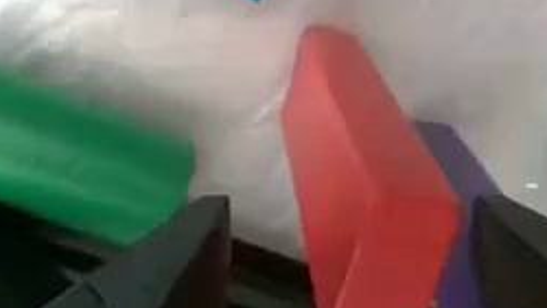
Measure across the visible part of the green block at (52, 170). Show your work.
Physical span ≈ 3.0 cm
Edges: (36, 217), (77, 99)
Apparent span = √((77 − 36)² + (217 − 99)²) = 125 px
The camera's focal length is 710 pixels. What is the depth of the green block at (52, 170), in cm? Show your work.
Depth = focal length × physical span / apparent span = 710 × 3.0 / 125 = 17.0 cm
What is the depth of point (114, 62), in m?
0.19
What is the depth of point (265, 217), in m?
0.21
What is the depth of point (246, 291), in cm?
19.9
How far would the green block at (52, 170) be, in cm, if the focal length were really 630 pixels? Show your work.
Depth = focal length × physical span / apparent span = 630 × 3.0 / 125 = 15.1 cm
